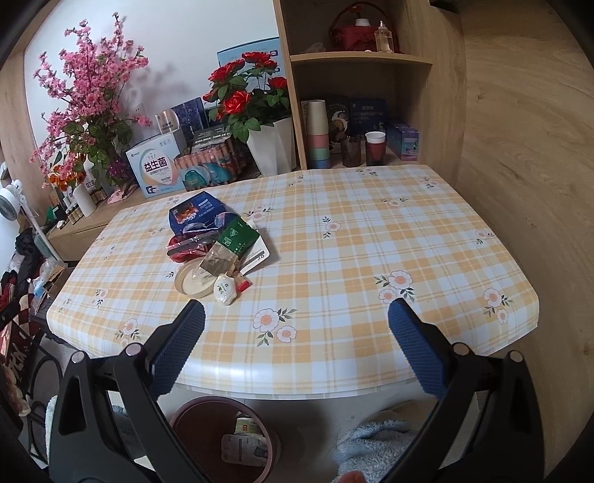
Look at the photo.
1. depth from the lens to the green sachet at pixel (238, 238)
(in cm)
38.8 centimetres.
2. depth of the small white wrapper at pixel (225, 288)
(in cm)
34.7 centimetres.
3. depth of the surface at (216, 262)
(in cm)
36.7 centimetres.
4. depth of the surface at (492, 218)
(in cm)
47.6 centimetres.
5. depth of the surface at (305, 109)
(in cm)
60.7 centimetres.
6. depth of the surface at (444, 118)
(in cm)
52.6 centimetres.
